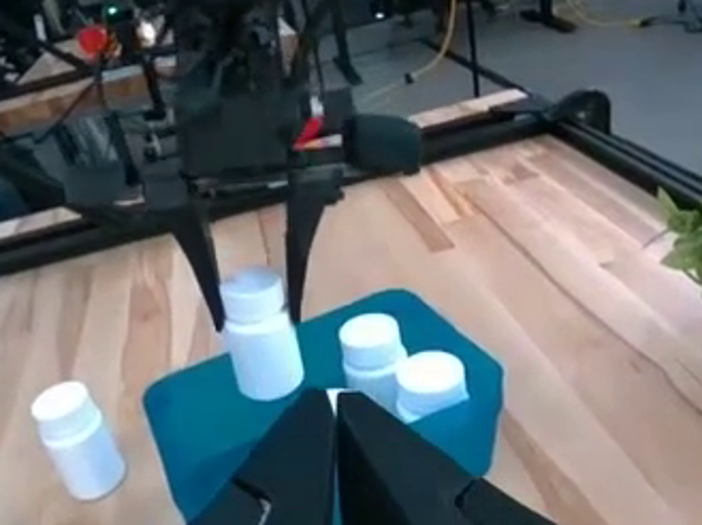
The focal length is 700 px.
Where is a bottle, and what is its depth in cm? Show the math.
Position in the image: (257, 331)
Edges: (242, 272), (276, 397)
Apparent span = √((276 − 242)² + (397 − 272)²) = 130 px
Actual span ≈ 7.6 cm
Distance = focal length × actual span ÷ apparent span = 700 × 7.6 ÷ 130 = 40.9 cm
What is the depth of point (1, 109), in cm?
171.8
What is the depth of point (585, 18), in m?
4.241
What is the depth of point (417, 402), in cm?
36.6
